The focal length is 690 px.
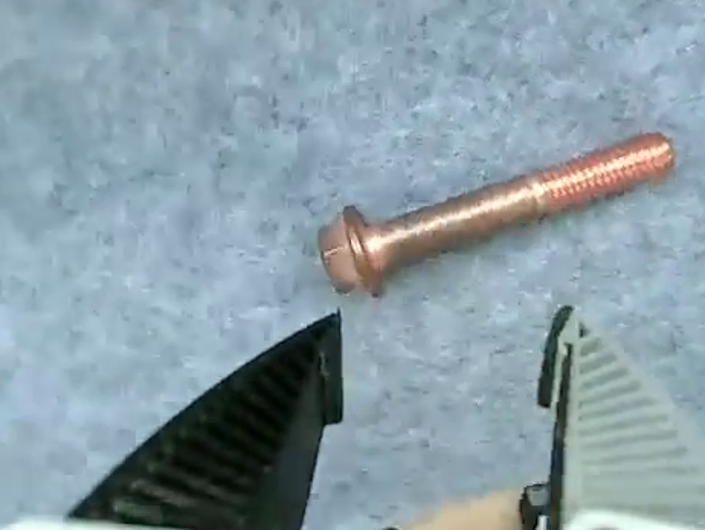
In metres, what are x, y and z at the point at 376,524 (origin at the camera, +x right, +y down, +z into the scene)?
(0.006, 0.070, 0.192)

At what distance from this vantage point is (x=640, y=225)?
146mm

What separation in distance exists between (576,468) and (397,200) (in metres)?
0.073

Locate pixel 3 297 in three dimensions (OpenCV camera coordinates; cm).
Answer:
(-8.0, 0.7, 16.2)

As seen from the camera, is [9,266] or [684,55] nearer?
[684,55]

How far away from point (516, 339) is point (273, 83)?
0.080 meters

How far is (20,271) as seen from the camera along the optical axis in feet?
0.519

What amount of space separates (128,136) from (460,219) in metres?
0.070

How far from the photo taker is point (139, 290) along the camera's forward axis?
0.523 feet

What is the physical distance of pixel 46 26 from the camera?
0.131 meters

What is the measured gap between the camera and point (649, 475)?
0.284 feet

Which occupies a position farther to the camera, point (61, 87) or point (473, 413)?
point (473, 413)

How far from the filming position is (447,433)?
17.6 centimetres

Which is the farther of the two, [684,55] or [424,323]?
[424,323]

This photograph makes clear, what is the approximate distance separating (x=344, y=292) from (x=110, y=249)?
5.3 centimetres

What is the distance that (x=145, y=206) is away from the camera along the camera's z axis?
0.488 ft

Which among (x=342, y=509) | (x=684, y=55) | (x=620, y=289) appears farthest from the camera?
(x=342, y=509)

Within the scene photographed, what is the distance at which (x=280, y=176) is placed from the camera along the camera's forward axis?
0.472 feet

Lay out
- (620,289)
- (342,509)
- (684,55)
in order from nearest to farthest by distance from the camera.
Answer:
1. (684,55)
2. (620,289)
3. (342,509)

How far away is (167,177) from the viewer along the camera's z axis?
145 millimetres

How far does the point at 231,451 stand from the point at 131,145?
0.074 m

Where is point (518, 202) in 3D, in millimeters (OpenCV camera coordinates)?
(34, -13, 140)

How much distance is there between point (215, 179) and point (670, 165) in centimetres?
9.3
